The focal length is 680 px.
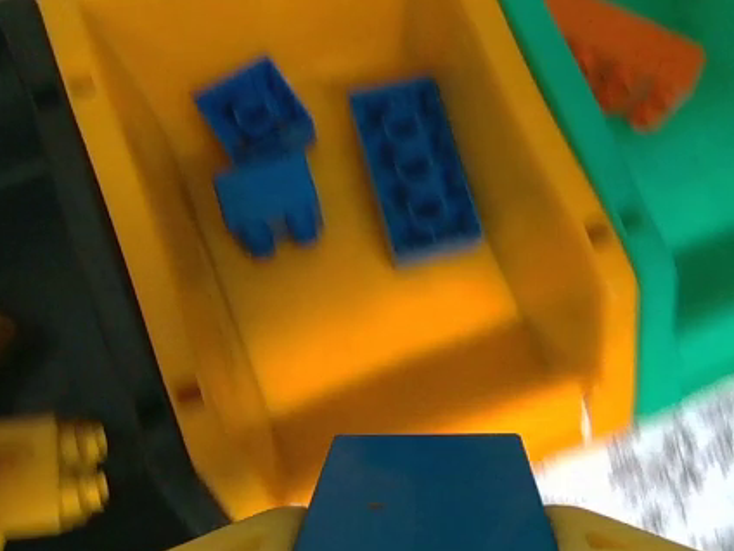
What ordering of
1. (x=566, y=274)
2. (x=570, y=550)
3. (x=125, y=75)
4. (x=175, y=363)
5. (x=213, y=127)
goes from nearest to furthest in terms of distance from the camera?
1. (x=570, y=550)
2. (x=175, y=363)
3. (x=566, y=274)
4. (x=125, y=75)
5. (x=213, y=127)

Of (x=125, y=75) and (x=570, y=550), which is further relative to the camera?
(x=125, y=75)

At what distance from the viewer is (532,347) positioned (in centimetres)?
24.3

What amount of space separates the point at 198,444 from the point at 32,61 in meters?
0.112

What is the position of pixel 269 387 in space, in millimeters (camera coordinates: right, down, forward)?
(-34, 40, 240)

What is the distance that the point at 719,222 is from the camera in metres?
0.255

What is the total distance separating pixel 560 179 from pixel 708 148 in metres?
0.122

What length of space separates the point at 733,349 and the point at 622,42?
114 millimetres

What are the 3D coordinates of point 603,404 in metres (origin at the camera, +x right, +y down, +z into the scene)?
(0.071, 0.039, 0.198)

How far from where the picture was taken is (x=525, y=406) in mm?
199

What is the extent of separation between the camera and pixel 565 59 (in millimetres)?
187

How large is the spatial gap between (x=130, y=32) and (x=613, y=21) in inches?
6.42

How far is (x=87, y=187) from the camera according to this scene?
17.9 centimetres

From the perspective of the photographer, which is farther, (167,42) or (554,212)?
(167,42)

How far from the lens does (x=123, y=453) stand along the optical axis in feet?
0.777

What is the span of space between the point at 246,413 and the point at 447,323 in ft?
0.273

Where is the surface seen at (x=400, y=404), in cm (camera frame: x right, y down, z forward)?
(1.2, 4.6, 23.9)

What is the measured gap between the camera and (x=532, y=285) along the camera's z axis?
22.3cm

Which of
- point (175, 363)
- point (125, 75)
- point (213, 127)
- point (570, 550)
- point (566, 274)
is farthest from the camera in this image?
point (213, 127)

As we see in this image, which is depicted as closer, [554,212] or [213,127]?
[554,212]

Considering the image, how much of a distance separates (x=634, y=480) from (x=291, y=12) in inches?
7.99

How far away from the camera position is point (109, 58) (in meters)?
0.203

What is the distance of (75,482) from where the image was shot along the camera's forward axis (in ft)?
0.699
